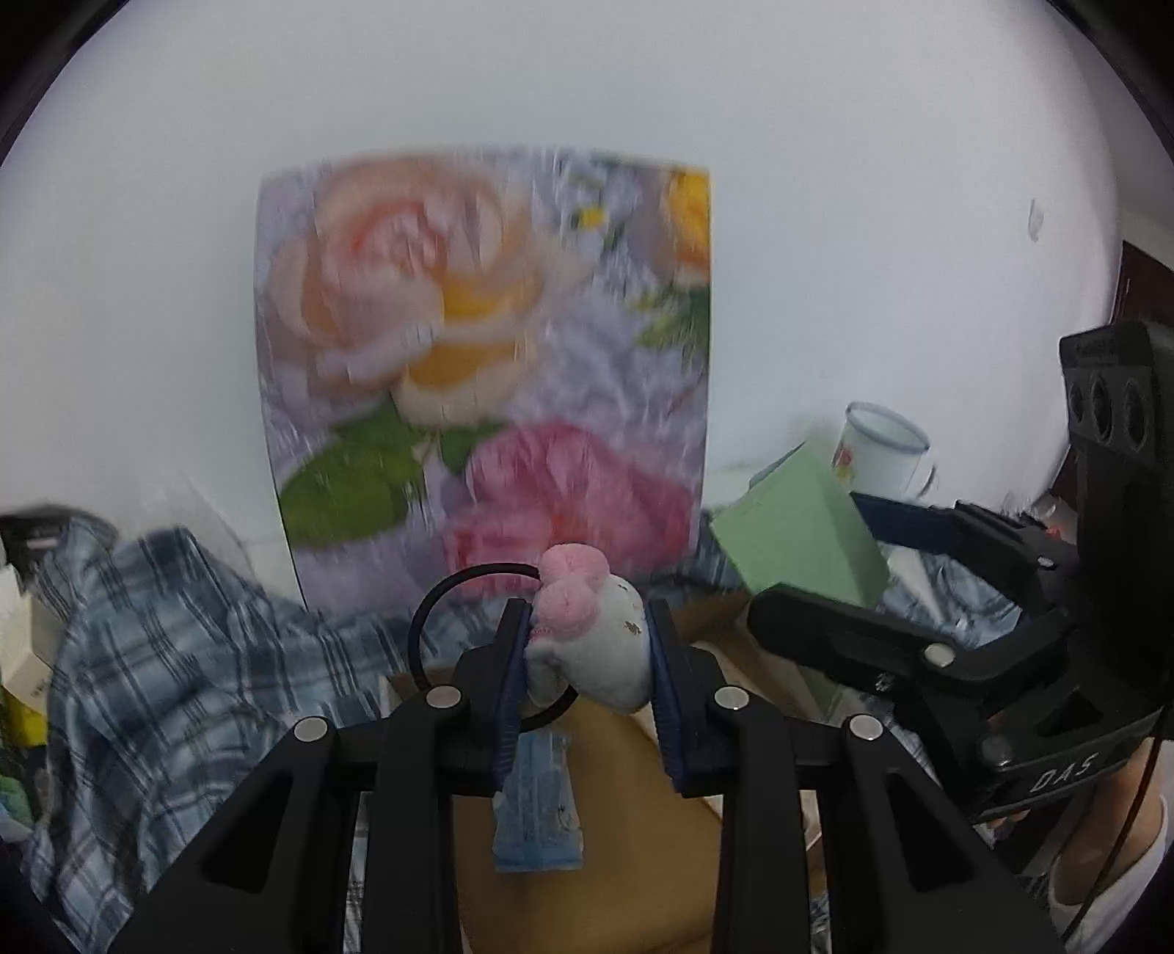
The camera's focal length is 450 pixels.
For my lab report, what is the width of the pink bow near column 570, row 601? (in centimetres)
Answer:
1.3cm.
Farther one, the pink bow near column 570, row 601 or the blue packet near column 540, row 808?
Answer:
The blue packet.
Depth reading at the shallow brown cardboard box near column 632, row 867? (in centimetres)
Answer:
16.5cm.
Measure the blue packet near column 540, row 808 to the pink bow near column 570, row 601, straight line. (in centimetres)
Answer:
13.4cm.
